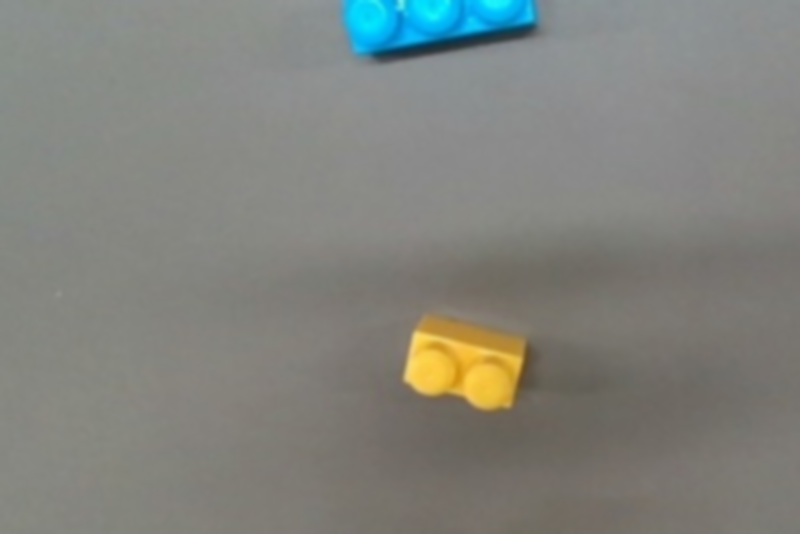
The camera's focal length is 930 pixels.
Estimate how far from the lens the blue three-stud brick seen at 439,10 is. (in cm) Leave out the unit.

45.1

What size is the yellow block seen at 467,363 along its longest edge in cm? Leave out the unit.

6.4

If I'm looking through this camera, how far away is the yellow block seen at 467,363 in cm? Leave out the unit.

50.8

